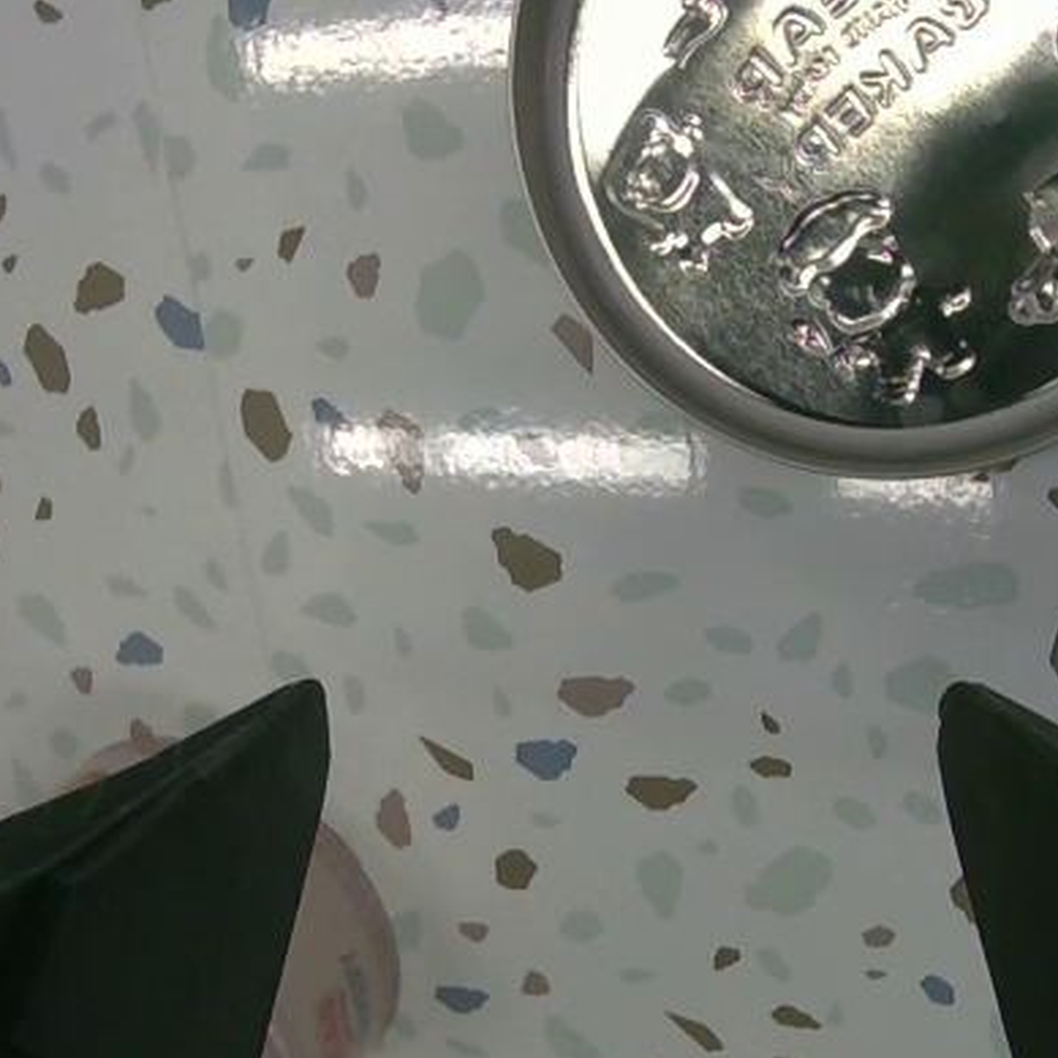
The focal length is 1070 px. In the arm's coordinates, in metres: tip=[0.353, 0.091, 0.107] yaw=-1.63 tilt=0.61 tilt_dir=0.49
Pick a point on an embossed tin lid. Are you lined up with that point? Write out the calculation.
Embossed tin lid: at (896, 183)
Where the gripper would land if lowered vertically: (787, 512)
Gap right in the image ≈ 0.019 m
Gap up in the image ≈ 0.068 m
Image right, in the arm's axes = (cos(yaw), sin(yaw)) = (cos(-1.63), sin(-1.63)) = (-0.059, -0.998)
Image up, in the arm's axes = (-sin(yaw), cos(yaw)) = (0.998, -0.059)
Move = gap right × image right + gap up × image up = 0.019 × (-0.059, -0.998) + 0.068 × (0.998, -0.059) = (0.067, -0.023) m
New position = tip + move = (0.353, 0.091) + (0.067, -0.023) = (0.420, 0.068) m
Distance to move = √(0.067² + (-0.023)²) = 0.071 m
Lined up (within 0.02 m)? 0.071 ≥ 0.02, so no
